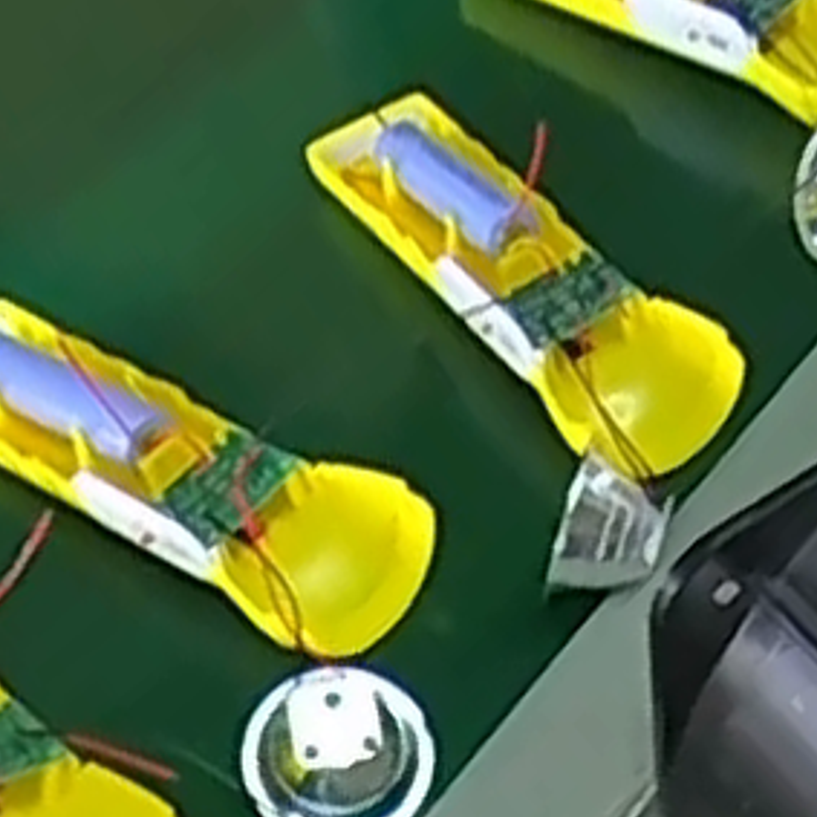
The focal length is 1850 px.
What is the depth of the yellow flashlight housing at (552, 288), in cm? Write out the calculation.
Edge pixels: (319, 136), (712, 442)
True size: about 13.8 cm
Size in the image = sqrt((712 - 319)^2 + (442 - 136)^2) = 498 px
Depth = focal length * true size / size in the image = 1850 * 13.8 / 498 = 51.3 cm
